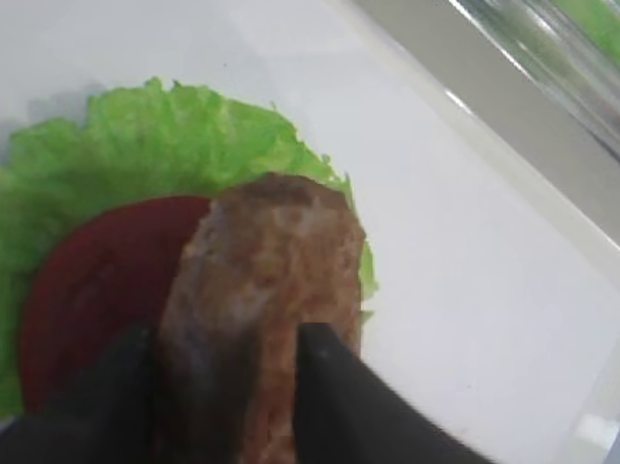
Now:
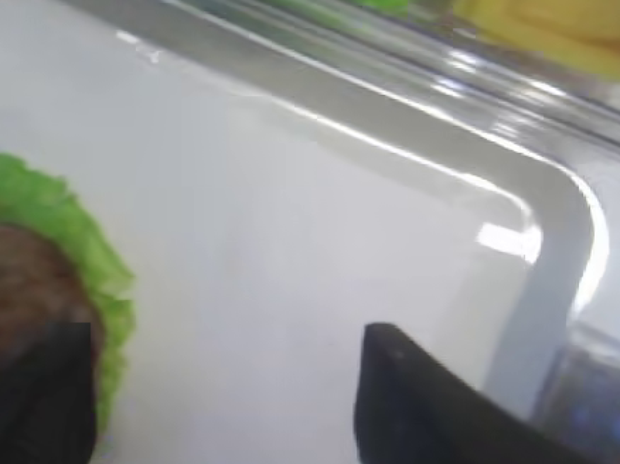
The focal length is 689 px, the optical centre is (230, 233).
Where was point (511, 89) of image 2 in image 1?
out of view
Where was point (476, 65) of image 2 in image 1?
out of view
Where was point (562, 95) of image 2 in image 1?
out of view
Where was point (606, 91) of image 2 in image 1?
out of view
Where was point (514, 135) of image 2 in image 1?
out of view
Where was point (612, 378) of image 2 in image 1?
out of view
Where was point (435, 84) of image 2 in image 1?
out of view
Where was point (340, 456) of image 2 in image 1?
out of view
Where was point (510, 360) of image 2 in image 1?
out of view
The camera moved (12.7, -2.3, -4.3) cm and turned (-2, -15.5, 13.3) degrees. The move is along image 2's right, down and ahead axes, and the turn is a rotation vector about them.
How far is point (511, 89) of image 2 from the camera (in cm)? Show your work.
Same point in image 1: out of view, so can't triangulate
Depth by eye ≈ 20.5 cm
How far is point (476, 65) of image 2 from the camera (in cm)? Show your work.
Same point in image 1: out of view, so can't triangulate
Depth by eye ≈ 19.9 cm
